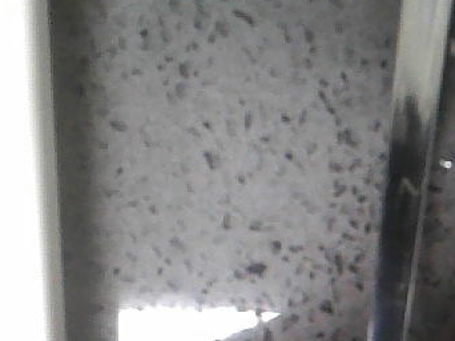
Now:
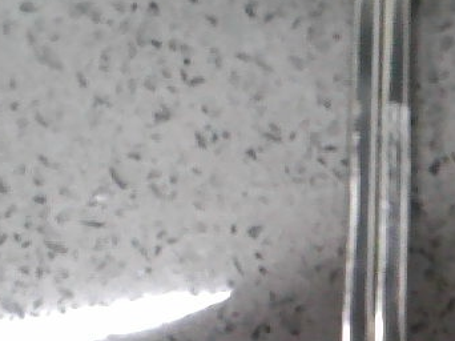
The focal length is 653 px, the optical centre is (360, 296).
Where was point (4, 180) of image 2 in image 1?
[358, 132]
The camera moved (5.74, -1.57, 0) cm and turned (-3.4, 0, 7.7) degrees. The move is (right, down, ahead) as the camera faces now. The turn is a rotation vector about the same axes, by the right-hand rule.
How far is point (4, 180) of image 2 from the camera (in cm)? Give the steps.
Match in image 1: (358, 132)
Lens distortion: small
With the camera's turn undone = (358, 132) rotated by (3.4, 0, -7.7) degrees = (333, 92)
Shift in x = 333 - 4 = 329 px
Pixels from centre = 333 - 360 = -27 px
Depth = (focal length * move right - pixels from centre * move ahead) / shift = (653 * 5.74 - (-27) * 0) / 329 = (3748.22 - 0) / 329 = 3748.22 / 329 = 11.4 cm
